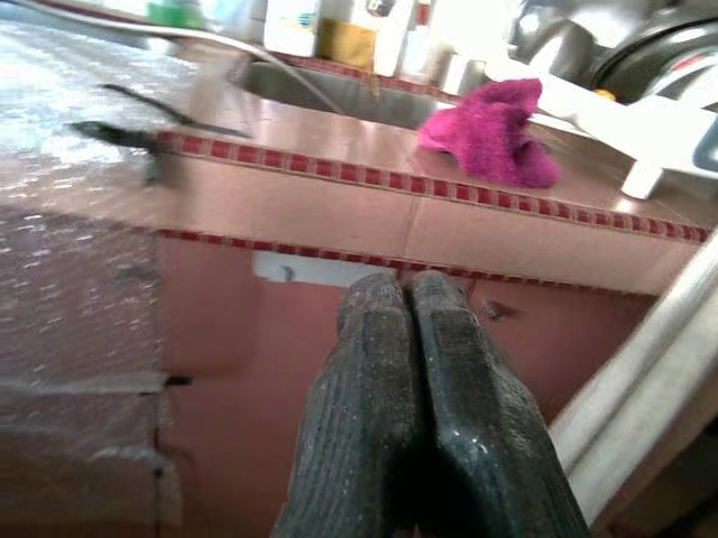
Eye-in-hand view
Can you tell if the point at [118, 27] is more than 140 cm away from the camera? no
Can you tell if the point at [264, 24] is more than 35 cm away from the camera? yes
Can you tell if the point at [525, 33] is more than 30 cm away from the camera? yes
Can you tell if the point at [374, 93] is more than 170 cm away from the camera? no
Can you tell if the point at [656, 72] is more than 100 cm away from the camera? no
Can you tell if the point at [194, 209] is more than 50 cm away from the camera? no
